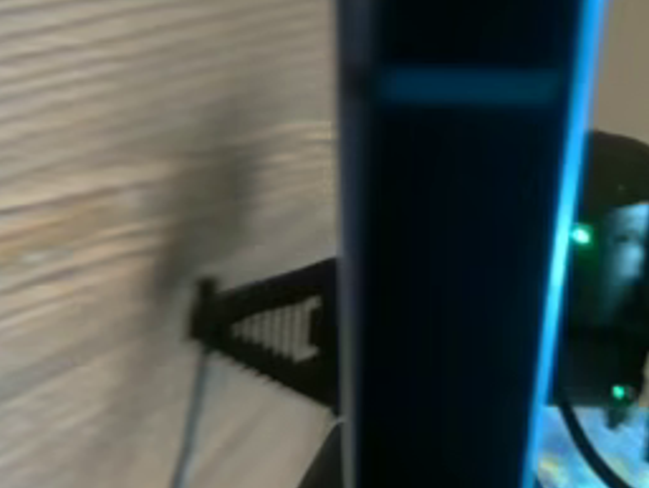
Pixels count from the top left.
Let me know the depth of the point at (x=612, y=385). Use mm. 345 millimetres, roughly.
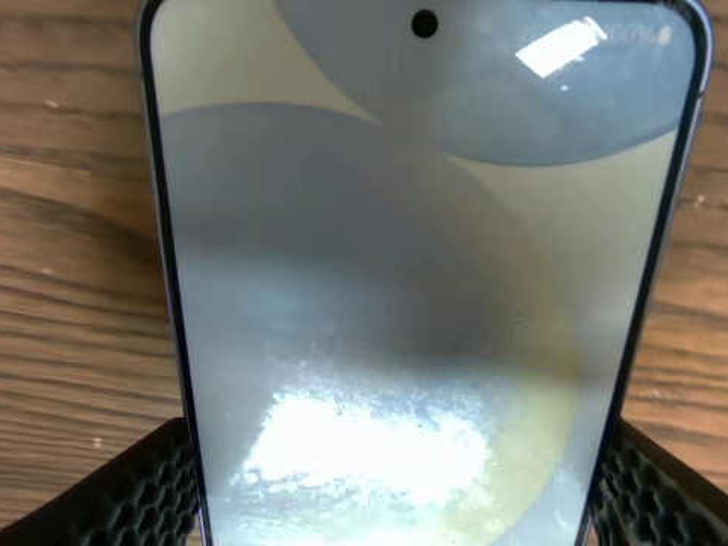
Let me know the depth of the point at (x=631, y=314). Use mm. 74 millimetres, roughly.
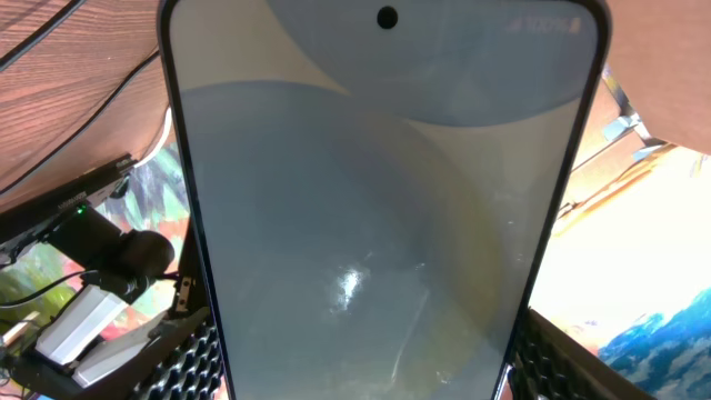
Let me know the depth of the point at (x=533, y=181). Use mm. 72 millimetres, roughly.
